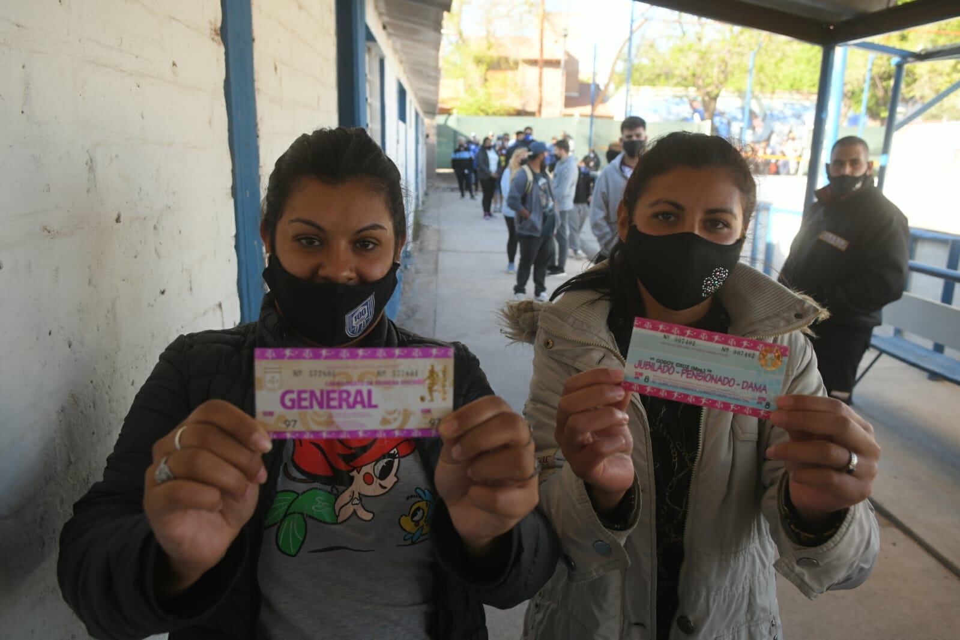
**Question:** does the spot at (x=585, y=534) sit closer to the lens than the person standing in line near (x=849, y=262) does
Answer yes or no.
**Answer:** Yes.

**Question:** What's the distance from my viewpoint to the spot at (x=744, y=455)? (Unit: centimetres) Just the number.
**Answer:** 198

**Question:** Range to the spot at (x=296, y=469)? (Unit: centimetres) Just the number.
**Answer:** 179

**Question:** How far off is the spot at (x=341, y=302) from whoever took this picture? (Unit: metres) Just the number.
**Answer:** 1.83

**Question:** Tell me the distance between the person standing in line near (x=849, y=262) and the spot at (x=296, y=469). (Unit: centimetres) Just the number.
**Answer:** 375

